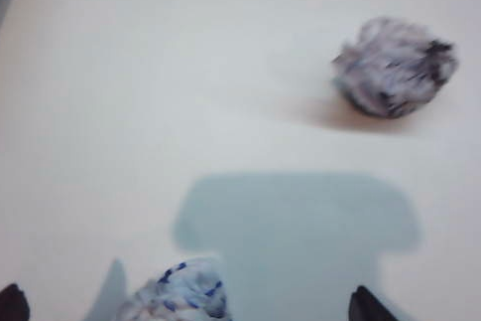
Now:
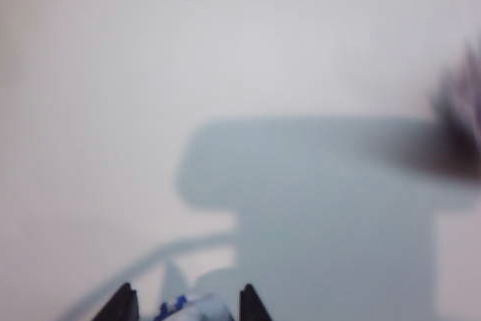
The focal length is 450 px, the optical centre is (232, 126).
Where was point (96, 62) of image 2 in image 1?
[89, 70]
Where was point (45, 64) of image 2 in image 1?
[50, 72]
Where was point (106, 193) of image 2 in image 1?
[98, 163]
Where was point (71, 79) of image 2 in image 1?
[70, 82]
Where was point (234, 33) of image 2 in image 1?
[191, 47]
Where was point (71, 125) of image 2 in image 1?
[71, 116]
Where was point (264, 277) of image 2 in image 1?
[216, 215]
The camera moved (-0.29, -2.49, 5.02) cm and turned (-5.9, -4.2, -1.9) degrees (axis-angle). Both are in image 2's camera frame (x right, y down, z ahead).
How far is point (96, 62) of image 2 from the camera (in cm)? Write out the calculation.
In image 1: (89, 70)
Lens distortion: small
Corrected for the turn = (89, 70) rotated by (5.9, 4.2, 1.9) degrees = (125, 20)
Parallax in y = 20 - 62 = -42 px
Pixels from centre = 20 - 126 = -106 px
Depth = (focal length * move down - pixels from centre * move ahead) / parallax = (450 * (-2.49) - (-106) * 5.02) / (-42) = (-1120.5 - (-532.12)) / (-42) = -588.38 / (-42) = 14.0 cm
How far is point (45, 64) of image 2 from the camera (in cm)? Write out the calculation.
In image 1: (50, 72)
Lens distortion: small
Corrected for the turn = (50, 72) rotated by (5.9, 4.2, 1.9) degrees = (87, 21)
Parallax in y = 21 - 64 = -43 px
Pixels from centre = 21 - 126 = -105 px
Depth = (focal length * move down - pixels from centre * move ahead) / parallax = (450 * (-2.49) - (-105) * 5.02) / (-43) = (-1120.5 - (-527.1)) / (-43) = -593.4 / (-43) = 13.8 cm
